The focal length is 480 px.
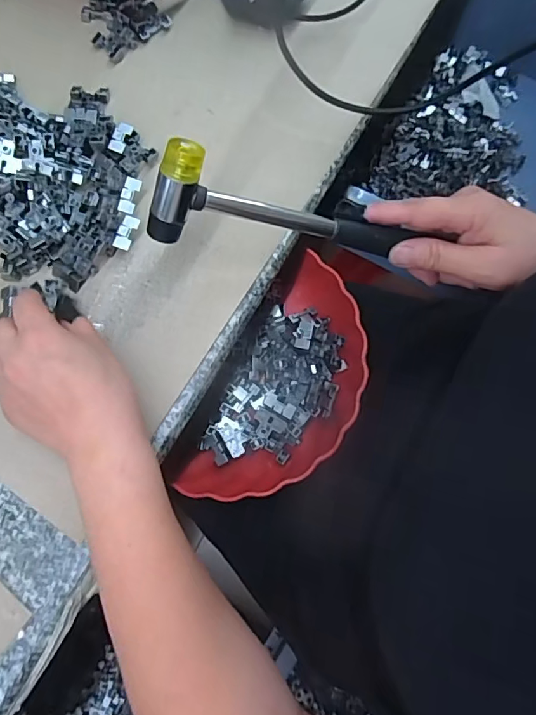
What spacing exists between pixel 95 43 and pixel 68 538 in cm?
41.2

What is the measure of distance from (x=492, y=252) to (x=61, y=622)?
35.2cm

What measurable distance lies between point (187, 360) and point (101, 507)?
11.8 cm

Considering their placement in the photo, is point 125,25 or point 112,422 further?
point 125,25

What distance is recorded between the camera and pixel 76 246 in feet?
1.107

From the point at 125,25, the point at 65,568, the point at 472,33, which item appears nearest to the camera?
the point at 65,568

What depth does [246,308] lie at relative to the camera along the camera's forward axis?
359 millimetres

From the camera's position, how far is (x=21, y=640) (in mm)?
294

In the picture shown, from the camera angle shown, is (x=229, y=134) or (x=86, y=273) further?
(x=229, y=134)

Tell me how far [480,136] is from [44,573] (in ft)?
2.414

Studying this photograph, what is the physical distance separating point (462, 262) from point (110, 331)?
0.241 m

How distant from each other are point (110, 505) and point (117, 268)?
0.176 metres

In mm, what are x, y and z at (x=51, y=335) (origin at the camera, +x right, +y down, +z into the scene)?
(-132, -14, 269)

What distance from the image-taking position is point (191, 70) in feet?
1.310

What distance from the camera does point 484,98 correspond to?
71.4cm

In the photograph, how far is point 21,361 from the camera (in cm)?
26.0

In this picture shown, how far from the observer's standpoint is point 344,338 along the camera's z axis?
0.463 metres

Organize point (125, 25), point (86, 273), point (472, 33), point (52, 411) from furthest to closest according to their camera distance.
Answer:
point (472, 33)
point (125, 25)
point (86, 273)
point (52, 411)

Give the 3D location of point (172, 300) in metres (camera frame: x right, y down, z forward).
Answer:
(-0.077, -0.045, 0.352)

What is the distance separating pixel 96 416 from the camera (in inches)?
10.57

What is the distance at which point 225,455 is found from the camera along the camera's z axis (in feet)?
1.448

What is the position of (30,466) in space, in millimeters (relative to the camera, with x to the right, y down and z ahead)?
(-165, 72, 312)

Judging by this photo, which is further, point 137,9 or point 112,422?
point 137,9
